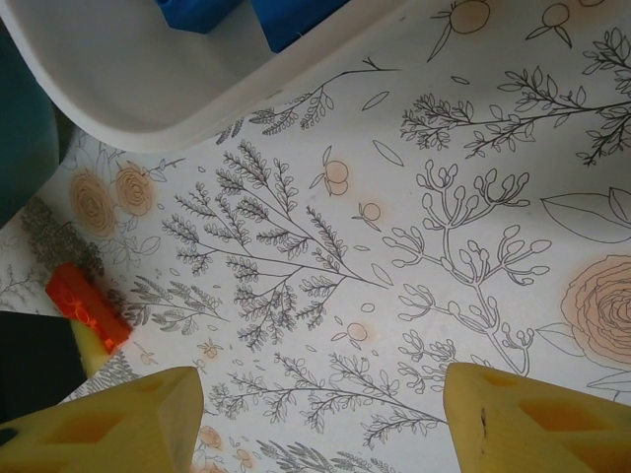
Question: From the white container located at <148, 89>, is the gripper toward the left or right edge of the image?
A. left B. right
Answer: B

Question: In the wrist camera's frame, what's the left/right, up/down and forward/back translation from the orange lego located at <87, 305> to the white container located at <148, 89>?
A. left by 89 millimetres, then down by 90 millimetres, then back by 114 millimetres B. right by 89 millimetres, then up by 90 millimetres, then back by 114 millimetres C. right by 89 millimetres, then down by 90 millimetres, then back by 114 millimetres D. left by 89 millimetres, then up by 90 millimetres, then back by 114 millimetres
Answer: B

